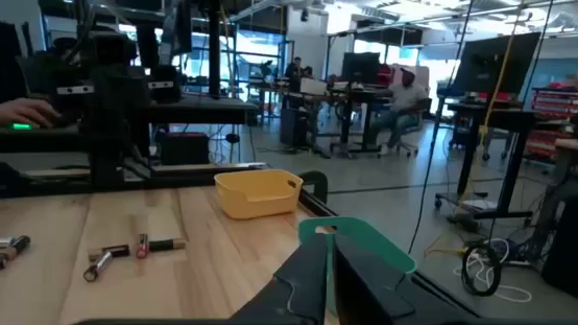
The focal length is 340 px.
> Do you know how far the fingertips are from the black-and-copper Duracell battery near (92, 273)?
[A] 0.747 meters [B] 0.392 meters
[B]
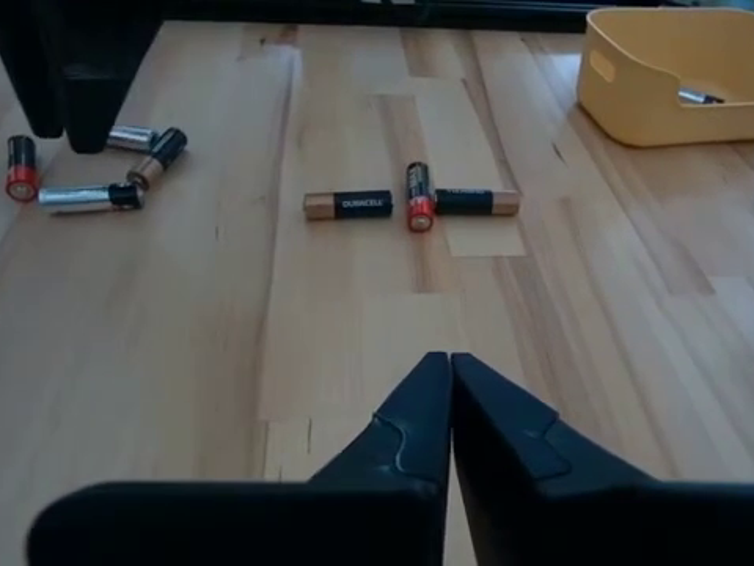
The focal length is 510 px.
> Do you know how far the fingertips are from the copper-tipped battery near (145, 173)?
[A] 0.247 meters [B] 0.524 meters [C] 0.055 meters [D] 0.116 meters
[A]
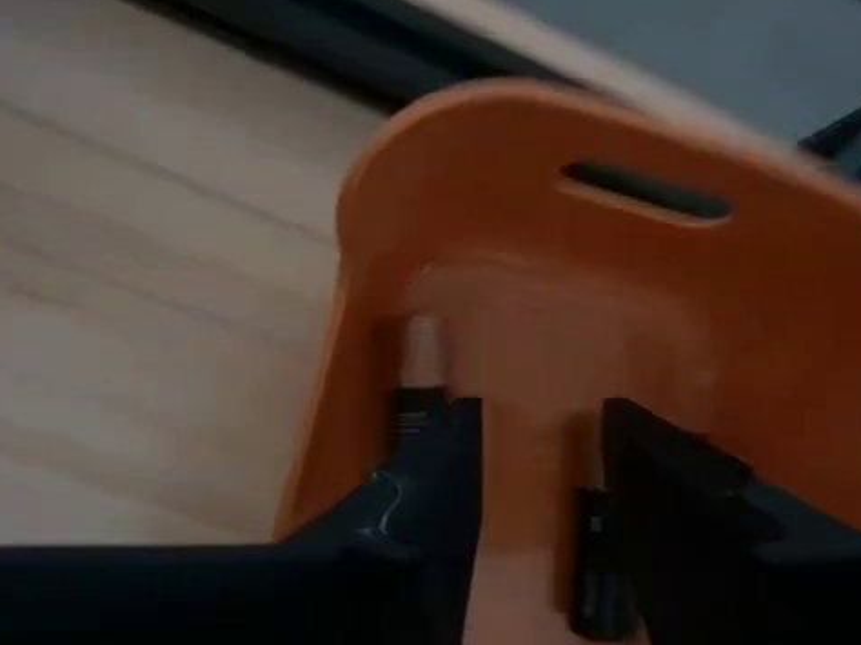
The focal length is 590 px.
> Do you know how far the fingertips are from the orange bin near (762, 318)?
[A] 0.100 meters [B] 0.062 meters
[B]
